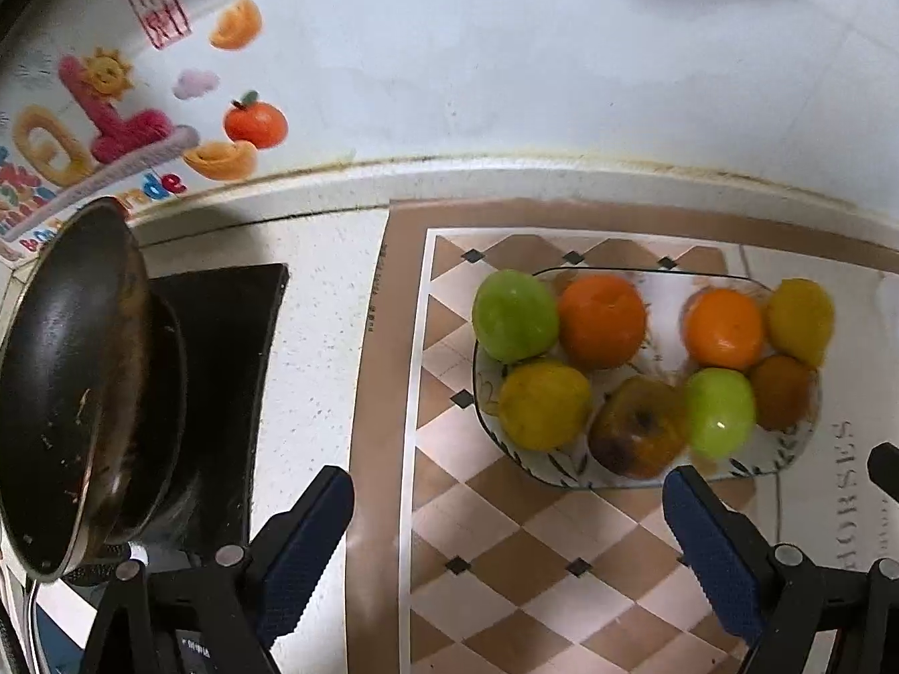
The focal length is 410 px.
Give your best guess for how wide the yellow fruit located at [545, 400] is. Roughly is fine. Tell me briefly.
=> 5 cm
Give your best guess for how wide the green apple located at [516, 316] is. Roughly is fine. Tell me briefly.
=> 5 cm
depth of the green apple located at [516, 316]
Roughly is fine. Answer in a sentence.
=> It's roughly 24 cm from the lens.
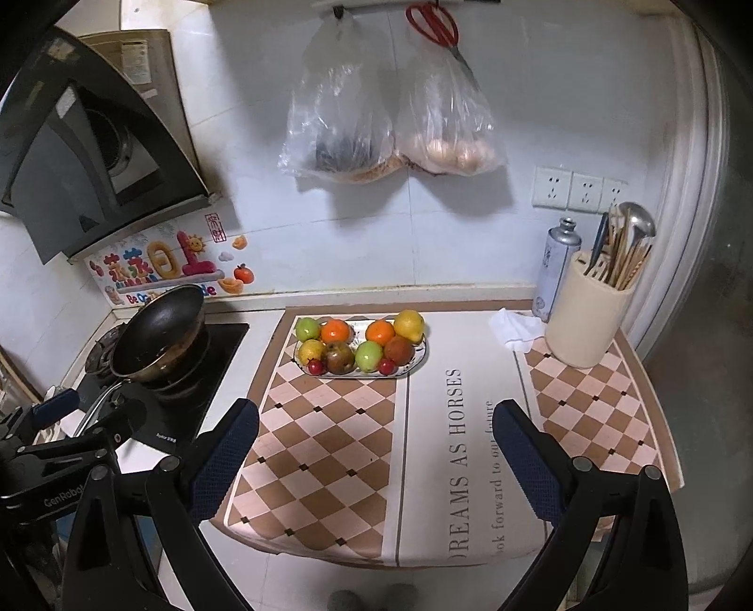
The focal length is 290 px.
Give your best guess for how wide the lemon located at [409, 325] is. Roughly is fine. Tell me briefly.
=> 6 cm
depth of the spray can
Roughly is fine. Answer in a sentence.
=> It's roughly 48 cm from the lens.
